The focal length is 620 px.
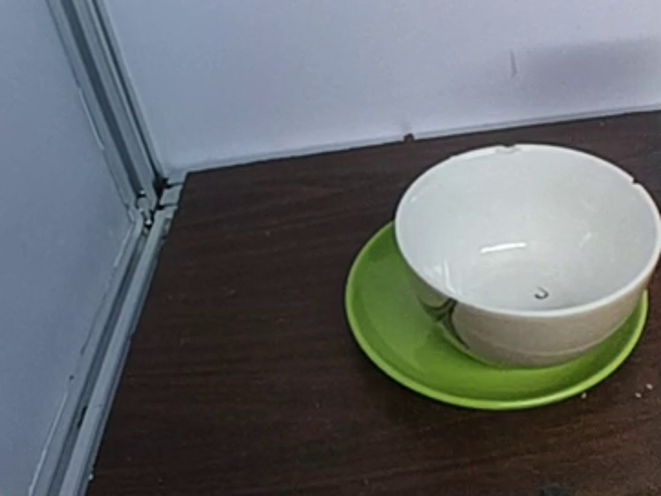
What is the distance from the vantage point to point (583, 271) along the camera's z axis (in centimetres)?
28.6

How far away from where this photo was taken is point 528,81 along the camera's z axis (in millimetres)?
463

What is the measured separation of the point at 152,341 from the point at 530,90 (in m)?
0.343

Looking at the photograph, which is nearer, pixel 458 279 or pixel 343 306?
pixel 458 279

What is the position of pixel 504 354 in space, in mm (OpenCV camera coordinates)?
(71, 43, 243)

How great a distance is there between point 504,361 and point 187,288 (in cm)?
19.7

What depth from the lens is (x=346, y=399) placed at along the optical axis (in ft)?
0.924

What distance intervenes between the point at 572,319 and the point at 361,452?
106 millimetres

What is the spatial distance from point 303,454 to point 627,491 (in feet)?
0.457

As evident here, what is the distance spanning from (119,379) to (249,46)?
0.269 meters

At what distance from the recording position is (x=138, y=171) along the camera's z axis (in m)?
0.489

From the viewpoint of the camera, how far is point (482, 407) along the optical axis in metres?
0.245

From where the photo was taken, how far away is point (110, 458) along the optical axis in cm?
27.0

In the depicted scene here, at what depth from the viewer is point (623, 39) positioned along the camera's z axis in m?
0.438

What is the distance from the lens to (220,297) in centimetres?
35.3

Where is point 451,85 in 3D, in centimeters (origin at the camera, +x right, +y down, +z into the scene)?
(9.6, -12.6, 46.6)

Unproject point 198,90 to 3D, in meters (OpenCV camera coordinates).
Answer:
(-0.104, -0.125, 0.470)

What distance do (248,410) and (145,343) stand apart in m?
0.082

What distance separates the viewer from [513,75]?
0.461m

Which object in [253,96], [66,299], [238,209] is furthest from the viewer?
[253,96]

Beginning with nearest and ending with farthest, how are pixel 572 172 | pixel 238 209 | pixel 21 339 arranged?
pixel 572 172 < pixel 21 339 < pixel 238 209

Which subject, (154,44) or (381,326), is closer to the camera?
(381,326)

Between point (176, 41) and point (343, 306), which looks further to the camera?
point (176, 41)
